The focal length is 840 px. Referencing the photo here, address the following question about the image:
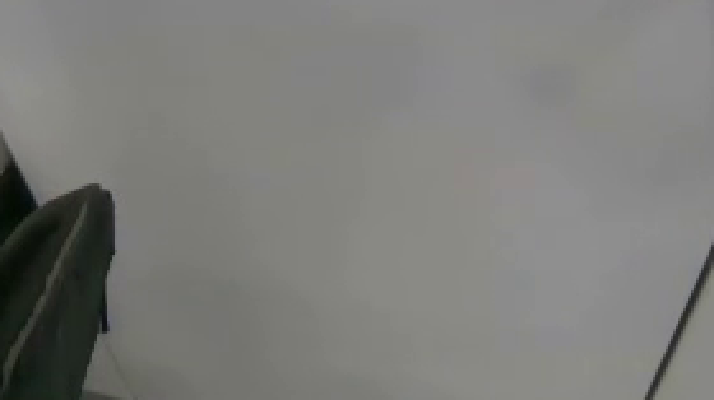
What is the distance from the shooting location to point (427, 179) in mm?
408

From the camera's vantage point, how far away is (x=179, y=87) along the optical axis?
418 millimetres

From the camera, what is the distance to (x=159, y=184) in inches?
18.79

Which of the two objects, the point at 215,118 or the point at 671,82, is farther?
the point at 215,118

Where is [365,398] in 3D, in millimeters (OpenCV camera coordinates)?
(7, 138, 569)

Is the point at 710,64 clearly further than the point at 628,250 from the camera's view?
No

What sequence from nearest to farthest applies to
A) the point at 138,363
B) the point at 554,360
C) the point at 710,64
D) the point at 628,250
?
the point at 710,64
the point at 628,250
the point at 554,360
the point at 138,363

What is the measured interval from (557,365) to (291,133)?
0.208 m

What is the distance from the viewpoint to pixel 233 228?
48.4 cm

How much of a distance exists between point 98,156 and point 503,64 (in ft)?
0.811

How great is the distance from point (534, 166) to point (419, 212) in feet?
0.231

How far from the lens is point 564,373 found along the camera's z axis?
19.00 inches

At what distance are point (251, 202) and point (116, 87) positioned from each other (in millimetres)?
93

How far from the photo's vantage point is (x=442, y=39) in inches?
13.81

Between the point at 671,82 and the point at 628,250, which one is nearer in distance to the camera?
the point at 671,82

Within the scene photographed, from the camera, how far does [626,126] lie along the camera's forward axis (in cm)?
35.1

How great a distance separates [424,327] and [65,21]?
25.8 centimetres

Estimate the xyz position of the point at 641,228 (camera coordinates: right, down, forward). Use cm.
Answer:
(13.4, 1.3, 38.7)

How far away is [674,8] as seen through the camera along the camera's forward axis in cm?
30.9

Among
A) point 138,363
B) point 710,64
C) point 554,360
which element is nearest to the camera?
point 710,64

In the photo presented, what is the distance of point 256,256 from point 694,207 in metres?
0.248

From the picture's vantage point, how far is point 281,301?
20.45 inches

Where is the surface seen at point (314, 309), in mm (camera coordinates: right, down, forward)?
(-25, 68, 515)
